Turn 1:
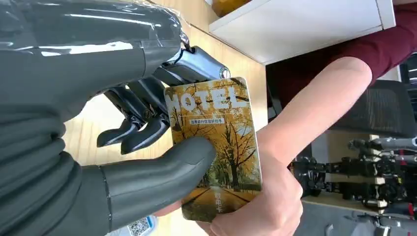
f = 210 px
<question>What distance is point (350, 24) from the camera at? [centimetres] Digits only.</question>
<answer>34.4</answer>
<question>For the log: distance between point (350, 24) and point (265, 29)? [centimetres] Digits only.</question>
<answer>13.9</answer>
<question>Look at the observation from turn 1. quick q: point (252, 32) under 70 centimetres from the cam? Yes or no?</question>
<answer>yes</answer>
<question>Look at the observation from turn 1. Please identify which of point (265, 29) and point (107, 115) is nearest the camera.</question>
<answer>point (107, 115)</answer>
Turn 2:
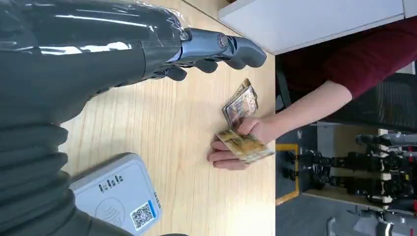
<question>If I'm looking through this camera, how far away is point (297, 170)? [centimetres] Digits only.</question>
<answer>171.0</answer>
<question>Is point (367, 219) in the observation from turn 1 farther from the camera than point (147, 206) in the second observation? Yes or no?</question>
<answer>yes</answer>
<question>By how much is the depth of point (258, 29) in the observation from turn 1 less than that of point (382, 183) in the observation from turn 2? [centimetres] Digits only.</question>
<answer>100.2</answer>
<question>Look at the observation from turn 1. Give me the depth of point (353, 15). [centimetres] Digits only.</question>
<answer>32.5</answer>
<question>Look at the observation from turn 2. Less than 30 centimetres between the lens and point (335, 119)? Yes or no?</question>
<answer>no</answer>
